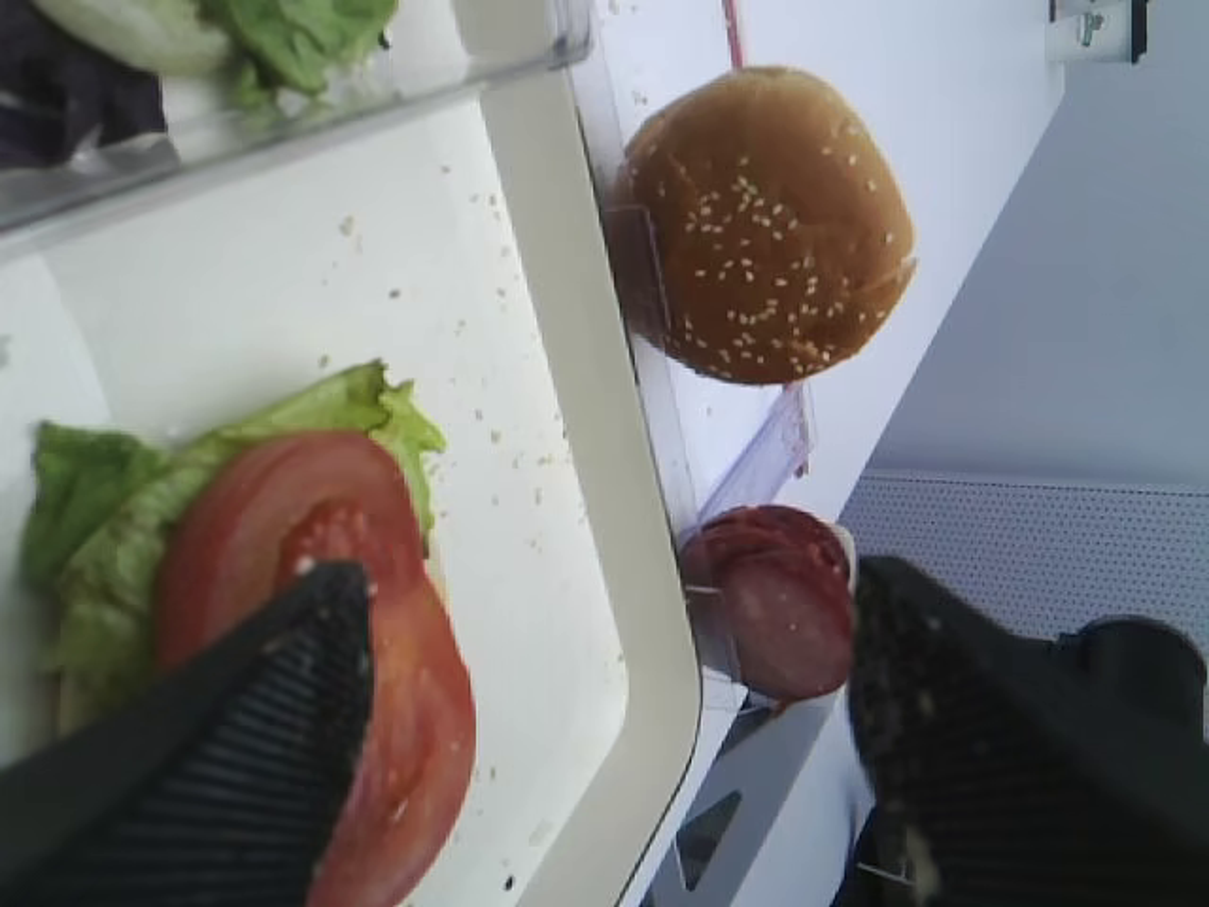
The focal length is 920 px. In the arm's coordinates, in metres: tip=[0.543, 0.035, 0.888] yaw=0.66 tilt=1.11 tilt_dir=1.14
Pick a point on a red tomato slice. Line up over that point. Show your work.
Red tomato slice: pixel (316, 496)
Going straight down, the gripper lands at: (138, 581)
Gap right in the image ≈ 0.010 m
Gap up in the image ≈ 0.015 m
Image right, in the arm's axes = (cos(yaw), sin(yaw)) = (cos(0.66), sin(0.66)) = (0.790, 0.613)
Image up, in the arm's axes = (-sin(yaw), cos(yaw)) = (-0.613, 0.790)
Move = gap right · image right + gap up · image up = 0.010 · (0.790, 0.613) + 0.015 · (-0.613, 0.790) = (-0.001, 0.018) m
Target = tip + move = (0.543, 0.035) + (-0.001, 0.018) = (0.542, 0.053) m
Length of the move = √((-0.001)² + 0.018²) = 0.018 m
Lined up already (within 0.02 m)? 0.018 < 0.02, so yes
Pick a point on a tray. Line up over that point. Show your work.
Tray: pixel (161, 322)
Going straight down, the gripper lands at: (138, 581)
Gap right in the image ≈ 0.001 m
Gap up in the image ≈ 0.046 m
Image right, in the arm's axes = (cos(yaw), sin(yaw)) = (cos(0.66), sin(0.66)) = (0.790, 0.613)
Image up, in the arm's axes = (-sin(yaw), cos(yaw)) = (-0.613, 0.790)
Move = gap right · image right + gap up · image up = 0.001 · (0.790, 0.613) + 0.046 · (-0.613, 0.790) = (-0.027, 0.037) m
Target = tip + move = (0.543, 0.035) + (-0.027, 0.037) = (0.516, 0.072) m
Length of the move = √((-0.027)² + 0.037²) = 0.046 m
Lined up already (within 0.02 m)? 0.046 ≥ 0.02, so no
